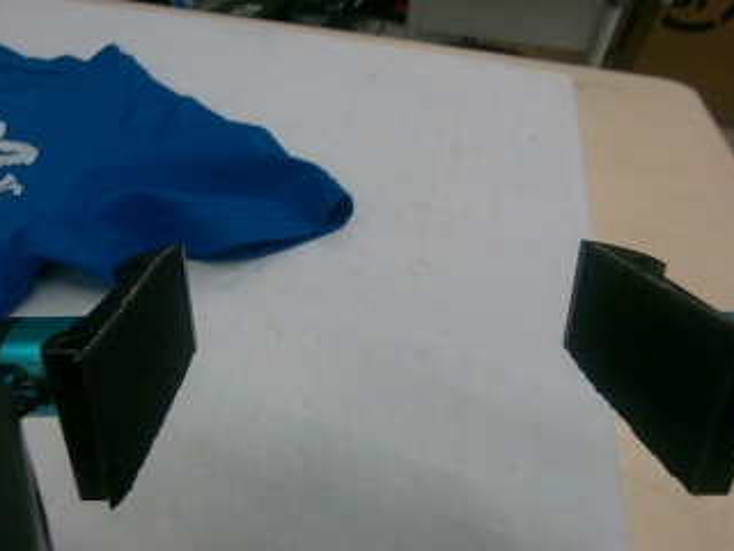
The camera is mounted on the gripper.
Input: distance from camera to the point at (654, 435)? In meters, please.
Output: The camera is 0.08 meters from the point at (654, 435).
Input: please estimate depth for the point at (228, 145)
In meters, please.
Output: The depth is 0.20 meters.
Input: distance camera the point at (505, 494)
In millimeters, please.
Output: Depth: 125 millimeters.
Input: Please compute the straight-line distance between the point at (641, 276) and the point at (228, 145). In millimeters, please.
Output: My estimate is 162 millimeters.
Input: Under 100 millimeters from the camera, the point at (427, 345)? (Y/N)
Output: N
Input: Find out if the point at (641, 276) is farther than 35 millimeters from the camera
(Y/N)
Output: Y
